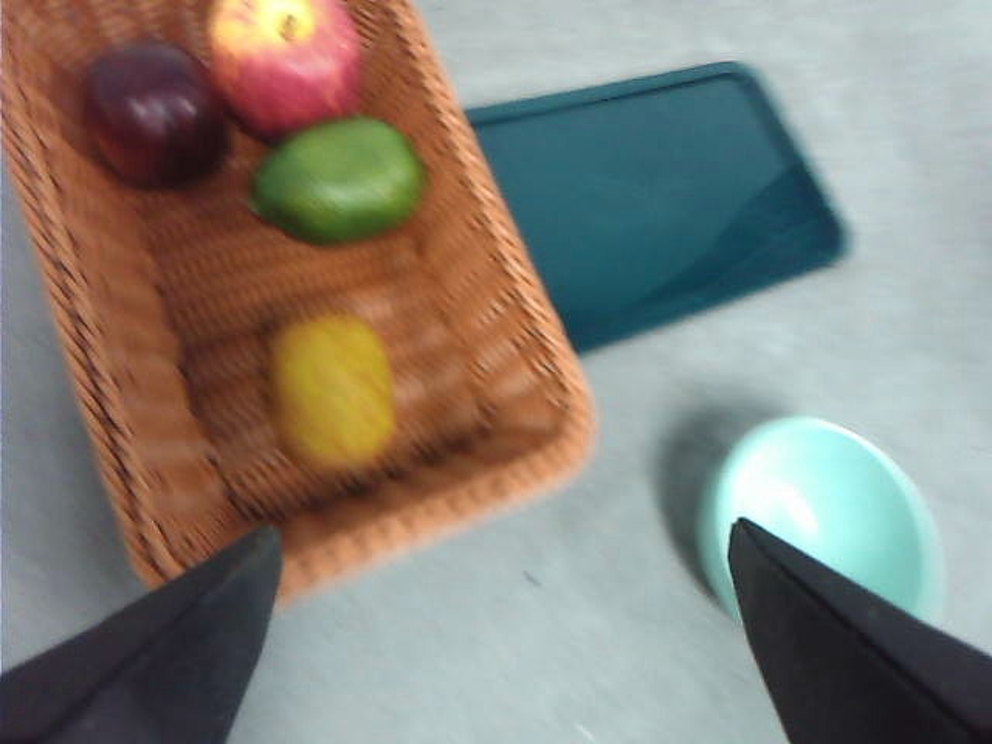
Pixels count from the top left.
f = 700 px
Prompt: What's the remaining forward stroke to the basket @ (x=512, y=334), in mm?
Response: Counting only the direction the gripper points, the basket @ (x=512, y=334) is ahead of the jaw tips by 219 mm.

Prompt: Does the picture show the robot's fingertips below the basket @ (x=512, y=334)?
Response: Yes.

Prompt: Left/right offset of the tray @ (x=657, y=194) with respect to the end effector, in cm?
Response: To line the gripper up with the tray @ (x=657, y=194), it needs to move 9.5 cm right.

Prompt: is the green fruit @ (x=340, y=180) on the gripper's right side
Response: no

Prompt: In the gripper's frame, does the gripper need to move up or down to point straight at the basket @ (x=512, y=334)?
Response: In gripper coordinates, pointing straight at the basket @ (x=512, y=334) requires the gripper to move down.

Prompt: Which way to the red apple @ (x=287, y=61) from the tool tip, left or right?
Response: To bring the tool in line with the red apple @ (x=287, y=61), nudge it left.

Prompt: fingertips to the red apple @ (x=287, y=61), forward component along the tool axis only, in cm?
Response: To be level with the red apple @ (x=287, y=61), the gripper must still advance 24.4 cm.

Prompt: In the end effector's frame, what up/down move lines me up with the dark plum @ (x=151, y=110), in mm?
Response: The TCP, moving up or down in the end effector's frame to center on the dark plum @ (x=151, y=110), needs to go 70 mm up.

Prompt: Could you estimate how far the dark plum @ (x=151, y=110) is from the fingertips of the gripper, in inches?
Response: The distance from the fingertips to the dark plum @ (x=151, y=110) is 11.0 in.

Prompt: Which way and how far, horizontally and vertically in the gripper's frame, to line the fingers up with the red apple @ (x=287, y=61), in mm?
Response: To line the gripper up with the red apple @ (x=287, y=61) in its own frame, it should move 101 mm left and 91 mm up.

